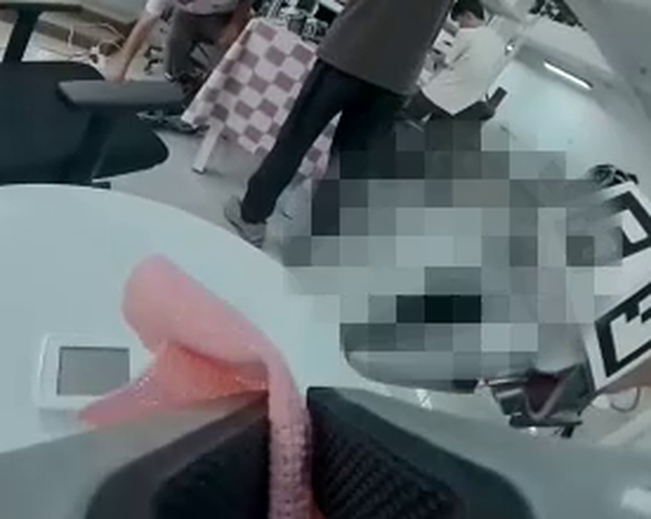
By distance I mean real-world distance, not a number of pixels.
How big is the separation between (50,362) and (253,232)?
132.3 centimetres

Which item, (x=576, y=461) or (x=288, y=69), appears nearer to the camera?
(x=576, y=461)

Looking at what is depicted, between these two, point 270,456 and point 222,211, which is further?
point 222,211

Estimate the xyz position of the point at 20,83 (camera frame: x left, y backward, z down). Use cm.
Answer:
(74.5, -62.7, -41.2)

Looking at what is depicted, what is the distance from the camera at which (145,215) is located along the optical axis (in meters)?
0.333

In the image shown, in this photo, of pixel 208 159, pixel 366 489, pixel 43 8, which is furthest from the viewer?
pixel 208 159

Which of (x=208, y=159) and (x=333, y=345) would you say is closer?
(x=333, y=345)

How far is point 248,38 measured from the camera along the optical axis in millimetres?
1221

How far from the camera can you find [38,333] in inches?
8.01

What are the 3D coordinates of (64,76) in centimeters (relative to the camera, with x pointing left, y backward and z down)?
(70.5, -74.3, -48.2)

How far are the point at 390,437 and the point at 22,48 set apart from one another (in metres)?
1.186

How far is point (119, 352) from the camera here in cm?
22.1

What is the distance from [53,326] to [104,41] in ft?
8.477

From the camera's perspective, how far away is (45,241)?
9.74 inches

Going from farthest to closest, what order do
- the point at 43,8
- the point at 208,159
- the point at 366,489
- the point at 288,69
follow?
1. the point at 208,159
2. the point at 288,69
3. the point at 43,8
4. the point at 366,489

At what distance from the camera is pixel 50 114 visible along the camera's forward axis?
0.628 m

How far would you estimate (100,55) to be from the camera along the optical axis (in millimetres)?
1792

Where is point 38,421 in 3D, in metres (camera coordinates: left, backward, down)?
(0.170, -0.172, 0.104)

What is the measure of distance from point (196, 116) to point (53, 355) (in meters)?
1.383

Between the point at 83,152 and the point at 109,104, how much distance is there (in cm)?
12.7

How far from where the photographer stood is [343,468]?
0.090m

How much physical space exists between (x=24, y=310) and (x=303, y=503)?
0.767ft

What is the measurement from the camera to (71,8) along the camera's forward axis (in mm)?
693
